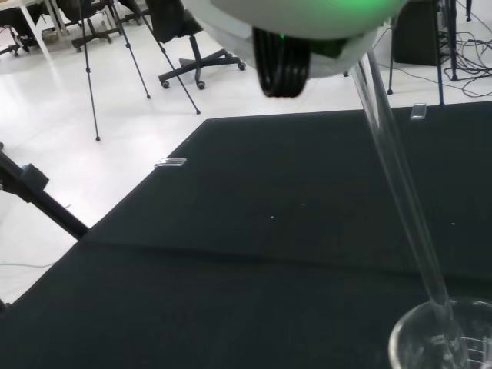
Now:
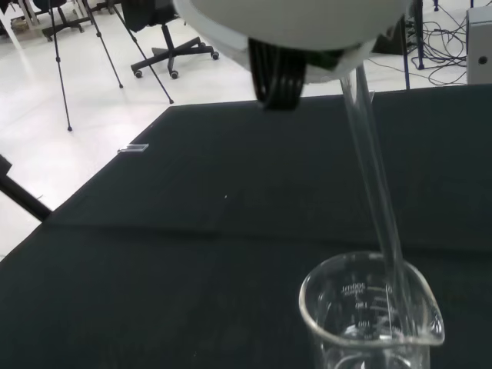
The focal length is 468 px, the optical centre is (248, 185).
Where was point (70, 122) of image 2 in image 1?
[98, 132]
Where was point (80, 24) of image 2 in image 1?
[108, 35]
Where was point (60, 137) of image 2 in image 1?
[89, 147]
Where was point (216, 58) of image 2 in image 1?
[243, 68]
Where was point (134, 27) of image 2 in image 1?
[163, 38]
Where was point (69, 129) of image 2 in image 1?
[97, 139]
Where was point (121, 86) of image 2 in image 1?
[148, 97]
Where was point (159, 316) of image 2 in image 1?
[207, 350]
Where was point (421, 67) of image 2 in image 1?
[454, 78]
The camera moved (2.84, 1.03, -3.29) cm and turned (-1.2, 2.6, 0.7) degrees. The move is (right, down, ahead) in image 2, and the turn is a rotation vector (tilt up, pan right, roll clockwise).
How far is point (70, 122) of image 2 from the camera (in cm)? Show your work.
Match in image 1: (98, 132)
Lens distortion: small
Without the rotation = (98, 132) rotated by (1.2, -2.6, -0.7) degrees = (73, 123)
Disparity in x = 73 − 70 = 3 px, too small to triangulate
Depth ≈ 301.4 cm
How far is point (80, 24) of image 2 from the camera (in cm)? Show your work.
Match in image 1: (108, 35)
Lens distortion: small
Without the rotation = (108, 35) rotated by (1.2, -2.6, -0.7) degrees = (82, 24)
Disparity in x = 82 − 80 = 2 px, too small to triangulate
Depth ≈ 567.2 cm
